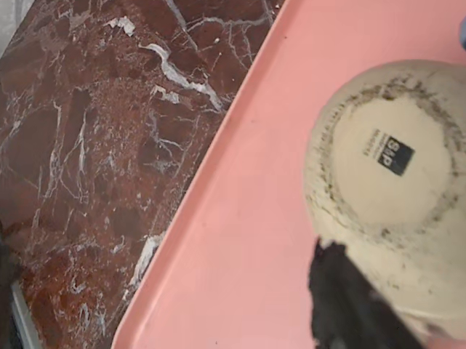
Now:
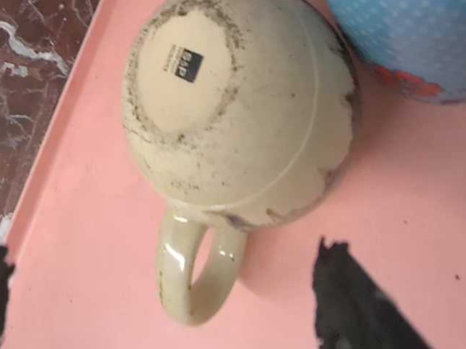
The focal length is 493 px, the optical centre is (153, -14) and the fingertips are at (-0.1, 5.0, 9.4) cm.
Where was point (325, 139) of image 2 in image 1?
out of view
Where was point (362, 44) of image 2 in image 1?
out of view
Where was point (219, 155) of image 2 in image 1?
[429, 262]
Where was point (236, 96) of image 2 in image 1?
[456, 204]
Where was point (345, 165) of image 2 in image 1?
out of view
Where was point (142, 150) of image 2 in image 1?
[334, 231]
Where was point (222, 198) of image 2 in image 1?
[425, 305]
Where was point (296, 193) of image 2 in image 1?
out of view
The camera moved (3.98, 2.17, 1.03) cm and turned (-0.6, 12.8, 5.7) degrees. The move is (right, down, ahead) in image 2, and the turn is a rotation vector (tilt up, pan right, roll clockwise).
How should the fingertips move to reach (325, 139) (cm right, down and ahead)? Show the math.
Match in image 1: out of view, so can't triangulate
Estimated depth ≈ 18.2 cm
Right of the camera ≈ 6.4 cm
Down from the camera ≈ 5.3 cm
From the fingertips = (right, down, depth) − fingertips = (6.4, 5.3, 18.2) − (-0.1, 5.0, 9.4) = (6.5, 0.3, 8.8) cm
Between the fingers? no
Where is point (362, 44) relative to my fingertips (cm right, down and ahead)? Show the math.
Match in image 1: out of view, so can't triangulate
Estimated depth ≈ 19.1 cm
Right of the camera = (x − centre x) × depth / focal length = (362 − 153) × 19.1 / 493 = 8.1 cm
Down from the camera = (y − centre y) × depth / focal length = (44 − (-14)) × 19.1 / 493 = 2.2 cm
From the fingertips = (right, down, depth) − fingertips = (8.1, 2.2, 19.1) − (-0.1, 5.0, 9.4) = (8.2, -2.8, 9.7) cm
Between the fingers? no
